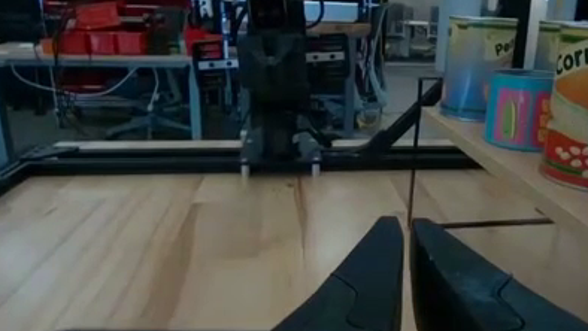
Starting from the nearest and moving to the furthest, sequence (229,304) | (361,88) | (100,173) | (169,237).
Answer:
(229,304), (169,237), (100,173), (361,88)

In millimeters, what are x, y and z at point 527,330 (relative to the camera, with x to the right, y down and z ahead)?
(29, 20, 56)

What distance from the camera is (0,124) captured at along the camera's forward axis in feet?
11.394

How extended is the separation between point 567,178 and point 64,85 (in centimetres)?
382.6

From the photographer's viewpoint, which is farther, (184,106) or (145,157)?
(184,106)

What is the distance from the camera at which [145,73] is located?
3.629m

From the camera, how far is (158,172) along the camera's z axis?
0.780 meters

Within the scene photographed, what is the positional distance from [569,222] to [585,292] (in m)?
0.232

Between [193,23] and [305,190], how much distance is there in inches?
111.98

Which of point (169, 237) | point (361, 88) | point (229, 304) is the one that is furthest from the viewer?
point (361, 88)

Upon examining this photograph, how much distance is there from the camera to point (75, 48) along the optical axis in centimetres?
331.5

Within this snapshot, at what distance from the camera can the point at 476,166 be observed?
77.2 centimetres

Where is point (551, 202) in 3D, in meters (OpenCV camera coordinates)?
(0.152, 0.022, 0.267)

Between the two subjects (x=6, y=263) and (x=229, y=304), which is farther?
(x=6, y=263)

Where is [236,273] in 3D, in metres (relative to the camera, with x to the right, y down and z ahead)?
(-0.054, 0.105, 0.485)

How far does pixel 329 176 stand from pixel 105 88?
324.0cm

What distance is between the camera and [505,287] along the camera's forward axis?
69 mm

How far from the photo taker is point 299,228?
57.7cm

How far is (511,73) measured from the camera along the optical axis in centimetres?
38.3

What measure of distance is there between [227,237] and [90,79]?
341.3 cm

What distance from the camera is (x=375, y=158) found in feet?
2.565

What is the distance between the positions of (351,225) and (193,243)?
181 millimetres
